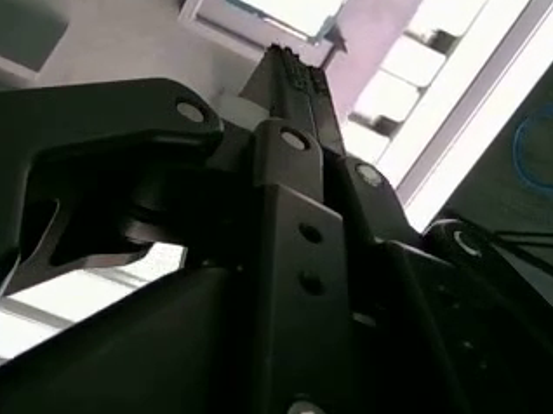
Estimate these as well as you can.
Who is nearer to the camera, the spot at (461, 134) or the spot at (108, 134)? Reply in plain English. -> Should be the spot at (108, 134).
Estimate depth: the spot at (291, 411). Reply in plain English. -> Maybe 68 millimeters.
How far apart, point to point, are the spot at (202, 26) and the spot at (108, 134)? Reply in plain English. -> Roughly 138 millimeters.
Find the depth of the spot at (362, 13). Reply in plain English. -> I'd say 240 millimeters.
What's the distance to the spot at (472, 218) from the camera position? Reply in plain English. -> Approximately 1382 millimeters.
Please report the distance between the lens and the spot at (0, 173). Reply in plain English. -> It's about 82 millimeters away.
